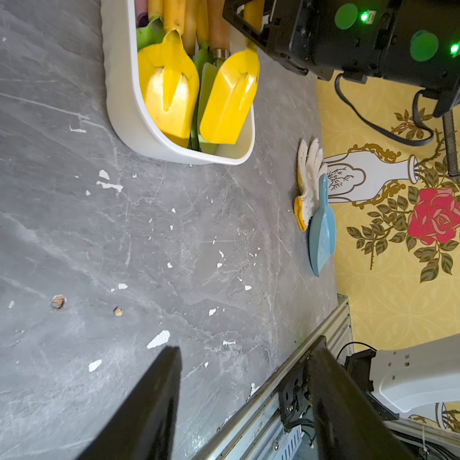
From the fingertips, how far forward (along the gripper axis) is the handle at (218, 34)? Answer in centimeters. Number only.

27.4

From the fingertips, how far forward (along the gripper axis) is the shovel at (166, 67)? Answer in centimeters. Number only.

20.2

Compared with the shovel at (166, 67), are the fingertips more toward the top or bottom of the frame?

bottom

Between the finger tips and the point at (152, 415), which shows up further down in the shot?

the point at (152, 415)

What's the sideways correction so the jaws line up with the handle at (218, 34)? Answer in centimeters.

left: 2.2

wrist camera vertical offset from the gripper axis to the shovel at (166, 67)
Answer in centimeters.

up: 8.2

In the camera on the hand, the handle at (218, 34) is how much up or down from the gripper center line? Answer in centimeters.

up: 11.1

